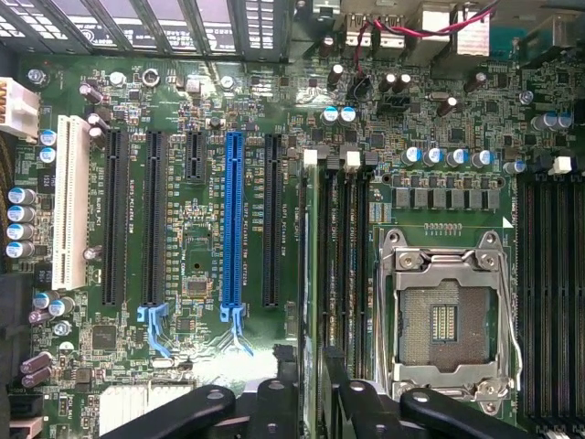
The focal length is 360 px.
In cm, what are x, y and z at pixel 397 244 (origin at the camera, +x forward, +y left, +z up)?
(19.8, -5.8, -1.1)

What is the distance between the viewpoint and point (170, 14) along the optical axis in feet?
0.519

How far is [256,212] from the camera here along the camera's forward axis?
0.639ft

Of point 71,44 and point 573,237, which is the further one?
point 573,237

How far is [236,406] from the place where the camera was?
0.090 m

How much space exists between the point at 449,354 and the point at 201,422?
0.159 meters

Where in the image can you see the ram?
[311, 275]

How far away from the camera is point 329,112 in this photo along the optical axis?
0.625 ft

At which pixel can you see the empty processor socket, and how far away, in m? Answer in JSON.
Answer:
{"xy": [447, 315], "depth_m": 0.197}

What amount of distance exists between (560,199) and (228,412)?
0.214 meters

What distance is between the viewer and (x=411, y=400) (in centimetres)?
9.1

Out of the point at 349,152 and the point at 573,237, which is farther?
the point at 573,237

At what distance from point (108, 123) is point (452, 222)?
0.196 m

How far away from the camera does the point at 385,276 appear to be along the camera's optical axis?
0.196 m

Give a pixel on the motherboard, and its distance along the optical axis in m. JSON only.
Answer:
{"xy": [206, 230], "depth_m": 0.193}

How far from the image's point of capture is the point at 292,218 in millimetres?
196

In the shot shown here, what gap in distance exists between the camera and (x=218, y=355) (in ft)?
0.626

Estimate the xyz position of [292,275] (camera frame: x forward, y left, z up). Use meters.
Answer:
(0.195, -0.001, -0.028)

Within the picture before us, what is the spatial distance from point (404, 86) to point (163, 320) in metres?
0.180
